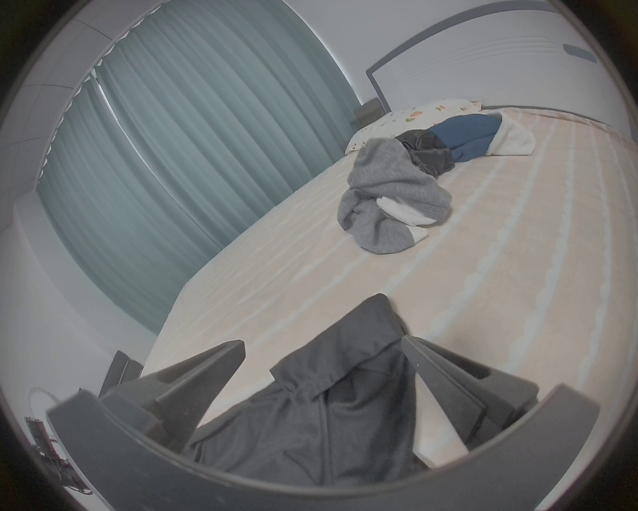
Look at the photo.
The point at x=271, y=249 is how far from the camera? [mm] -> Depth: 528 mm.
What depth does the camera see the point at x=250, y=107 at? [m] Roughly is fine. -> Estimated at 0.98 m.
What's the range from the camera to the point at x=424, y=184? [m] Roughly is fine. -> That's 0.21 m.
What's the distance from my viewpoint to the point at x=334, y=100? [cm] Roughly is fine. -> I'd say 113 cm.
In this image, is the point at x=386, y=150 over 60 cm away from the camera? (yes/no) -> no
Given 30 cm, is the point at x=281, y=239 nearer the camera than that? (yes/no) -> no
